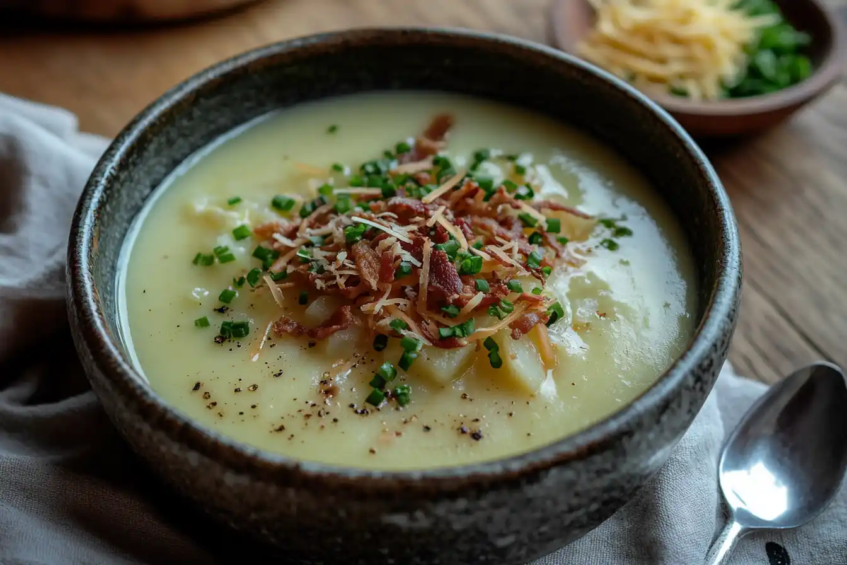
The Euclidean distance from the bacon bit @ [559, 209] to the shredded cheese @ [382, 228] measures 0.06 m.
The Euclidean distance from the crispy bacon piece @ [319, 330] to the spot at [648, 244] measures 0.10 m.
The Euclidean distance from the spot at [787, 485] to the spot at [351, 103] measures 0.18 m.
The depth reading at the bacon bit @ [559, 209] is 0.36 m.
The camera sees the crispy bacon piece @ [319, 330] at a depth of 0.32 m.
